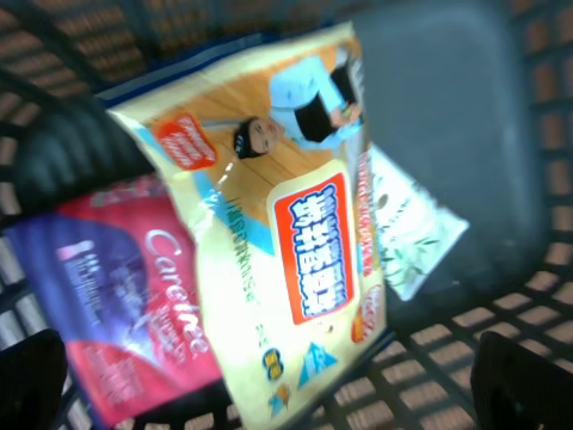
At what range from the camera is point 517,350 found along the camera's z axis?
8.1cm

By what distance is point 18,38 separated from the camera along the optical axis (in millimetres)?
148

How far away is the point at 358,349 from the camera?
0.263m

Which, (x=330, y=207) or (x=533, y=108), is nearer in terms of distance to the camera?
(x=330, y=207)

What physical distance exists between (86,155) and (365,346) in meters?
0.227

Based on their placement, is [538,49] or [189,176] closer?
[189,176]

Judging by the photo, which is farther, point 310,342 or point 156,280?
point 310,342

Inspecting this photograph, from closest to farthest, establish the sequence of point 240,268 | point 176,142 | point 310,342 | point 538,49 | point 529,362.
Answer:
point 529,362
point 176,142
point 240,268
point 310,342
point 538,49

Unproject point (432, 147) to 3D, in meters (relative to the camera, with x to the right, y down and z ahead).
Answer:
(0.111, -0.051, 0.302)

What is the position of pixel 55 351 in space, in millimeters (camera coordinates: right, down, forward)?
(-54, 32, 87)

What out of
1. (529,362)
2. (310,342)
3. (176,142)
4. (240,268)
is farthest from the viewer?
(310,342)

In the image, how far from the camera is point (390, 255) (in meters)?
0.281

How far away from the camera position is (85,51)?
0.178m

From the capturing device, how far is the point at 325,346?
0.238 meters

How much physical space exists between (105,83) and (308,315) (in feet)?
0.589

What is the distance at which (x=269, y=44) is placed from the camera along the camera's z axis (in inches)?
6.91

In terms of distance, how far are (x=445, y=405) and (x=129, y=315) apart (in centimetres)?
19.0

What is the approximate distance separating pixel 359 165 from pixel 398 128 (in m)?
0.099

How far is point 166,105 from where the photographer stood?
0.494 ft

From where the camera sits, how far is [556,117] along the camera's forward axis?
284 millimetres

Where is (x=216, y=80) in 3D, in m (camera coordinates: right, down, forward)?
(-0.029, -0.056, 0.160)

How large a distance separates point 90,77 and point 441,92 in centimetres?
24.2
